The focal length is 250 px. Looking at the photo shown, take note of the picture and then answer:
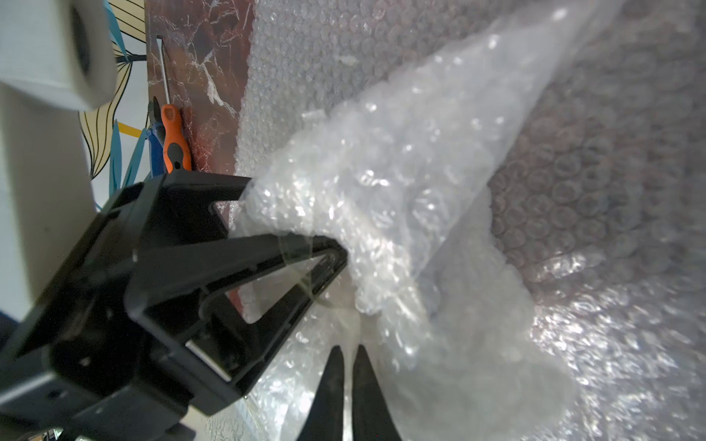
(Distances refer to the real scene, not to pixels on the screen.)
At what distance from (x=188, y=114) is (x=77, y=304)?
1.104ft

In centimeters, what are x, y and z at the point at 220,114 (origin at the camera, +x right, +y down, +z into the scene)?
(-14.7, -11.1, 28.7)

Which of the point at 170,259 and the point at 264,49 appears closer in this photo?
the point at 170,259

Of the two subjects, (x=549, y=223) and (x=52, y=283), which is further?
(x=549, y=223)

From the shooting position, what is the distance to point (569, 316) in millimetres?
118

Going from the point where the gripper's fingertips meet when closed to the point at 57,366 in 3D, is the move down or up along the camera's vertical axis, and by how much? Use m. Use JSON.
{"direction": "up", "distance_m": 0.017}

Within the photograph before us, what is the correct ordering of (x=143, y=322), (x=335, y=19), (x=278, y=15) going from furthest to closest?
(x=278, y=15) > (x=335, y=19) > (x=143, y=322)

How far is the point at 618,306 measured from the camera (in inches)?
4.23

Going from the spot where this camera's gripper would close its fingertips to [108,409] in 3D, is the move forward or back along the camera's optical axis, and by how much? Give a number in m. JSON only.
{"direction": "back", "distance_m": 0.026}

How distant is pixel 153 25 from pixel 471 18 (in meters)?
0.458

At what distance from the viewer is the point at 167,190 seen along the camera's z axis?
0.390ft

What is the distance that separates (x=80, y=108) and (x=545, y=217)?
17.7 centimetres

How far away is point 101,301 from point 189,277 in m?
0.031

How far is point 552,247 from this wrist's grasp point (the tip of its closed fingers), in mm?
107

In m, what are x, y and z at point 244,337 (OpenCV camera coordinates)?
(-0.042, 0.046, 0.101)

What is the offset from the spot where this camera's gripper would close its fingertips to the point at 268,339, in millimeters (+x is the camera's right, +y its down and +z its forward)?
(-34, -2, 10)

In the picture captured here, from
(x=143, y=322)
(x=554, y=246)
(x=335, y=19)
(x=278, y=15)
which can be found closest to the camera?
(x=143, y=322)

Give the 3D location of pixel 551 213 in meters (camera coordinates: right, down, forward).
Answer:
(0.096, -0.002, 0.117)

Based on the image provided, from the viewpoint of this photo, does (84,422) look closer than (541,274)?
Yes

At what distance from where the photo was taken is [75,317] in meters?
0.069

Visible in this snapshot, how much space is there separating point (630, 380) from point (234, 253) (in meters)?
0.174

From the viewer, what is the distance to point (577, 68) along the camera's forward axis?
0.342ft

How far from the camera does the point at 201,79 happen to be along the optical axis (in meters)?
0.302

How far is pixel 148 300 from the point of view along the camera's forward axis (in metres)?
0.066

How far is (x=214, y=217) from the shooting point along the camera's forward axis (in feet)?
0.434

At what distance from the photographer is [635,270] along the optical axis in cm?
10.3

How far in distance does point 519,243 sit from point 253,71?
0.252 metres
